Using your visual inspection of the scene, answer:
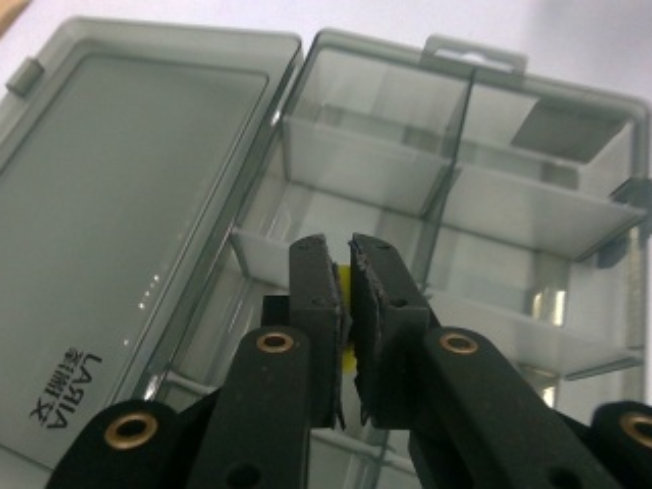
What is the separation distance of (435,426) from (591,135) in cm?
16.6

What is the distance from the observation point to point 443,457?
66 millimetres

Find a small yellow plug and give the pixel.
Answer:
[341, 276]

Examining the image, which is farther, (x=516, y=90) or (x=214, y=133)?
(x=214, y=133)

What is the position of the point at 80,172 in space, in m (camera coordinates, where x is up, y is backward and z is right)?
(0.034, -0.199, -0.114)

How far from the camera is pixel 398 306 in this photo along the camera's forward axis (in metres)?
0.082

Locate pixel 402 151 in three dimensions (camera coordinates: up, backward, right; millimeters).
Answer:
(33, -160, 27)

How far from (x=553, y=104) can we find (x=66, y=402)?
0.211 meters

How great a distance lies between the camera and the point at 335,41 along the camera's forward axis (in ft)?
0.608

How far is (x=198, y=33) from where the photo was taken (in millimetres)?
210

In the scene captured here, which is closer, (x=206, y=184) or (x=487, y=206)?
(x=487, y=206)

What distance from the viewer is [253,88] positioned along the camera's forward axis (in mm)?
211

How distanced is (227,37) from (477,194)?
13.5 cm

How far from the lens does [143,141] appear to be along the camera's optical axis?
0.205 metres

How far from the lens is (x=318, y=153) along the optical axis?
0.176m

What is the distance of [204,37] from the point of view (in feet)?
0.687

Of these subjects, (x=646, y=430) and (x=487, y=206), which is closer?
(x=646, y=430)

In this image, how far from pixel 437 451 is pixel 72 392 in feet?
0.424
